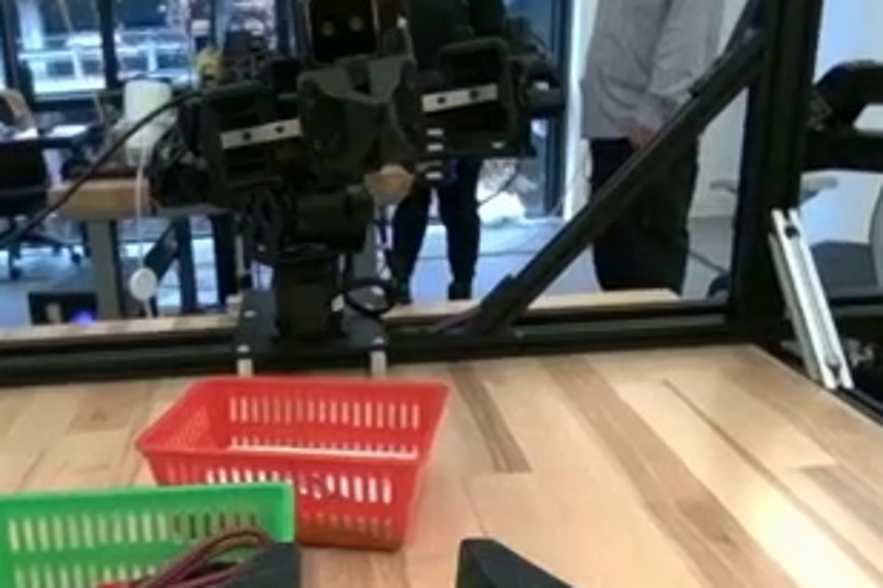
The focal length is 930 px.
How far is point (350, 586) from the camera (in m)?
0.449
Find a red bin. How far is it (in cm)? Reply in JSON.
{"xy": [287, 429], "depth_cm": 58.9}
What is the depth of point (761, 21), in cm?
66.4
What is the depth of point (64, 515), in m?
0.422
